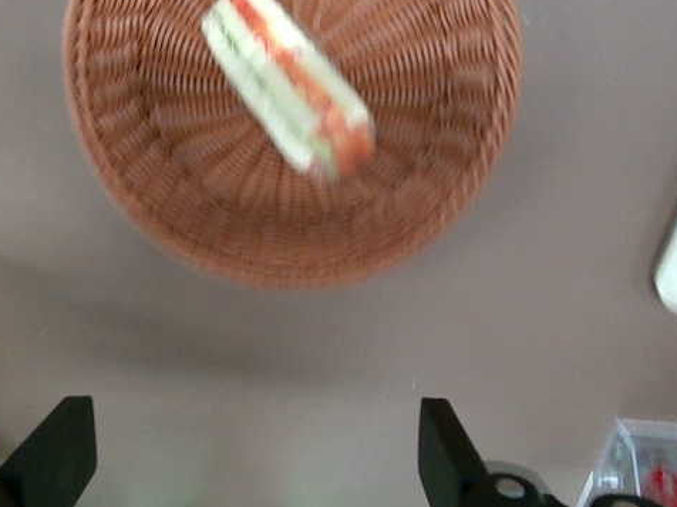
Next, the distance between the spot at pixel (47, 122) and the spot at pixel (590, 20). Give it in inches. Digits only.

15.9

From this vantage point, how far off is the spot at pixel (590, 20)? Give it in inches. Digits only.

15.2

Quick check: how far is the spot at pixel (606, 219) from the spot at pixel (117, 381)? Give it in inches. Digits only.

18.1

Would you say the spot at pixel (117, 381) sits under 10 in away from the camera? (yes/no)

No

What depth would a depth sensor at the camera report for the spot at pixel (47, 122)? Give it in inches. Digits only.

16.0

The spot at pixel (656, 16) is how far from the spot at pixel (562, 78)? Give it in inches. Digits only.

2.8

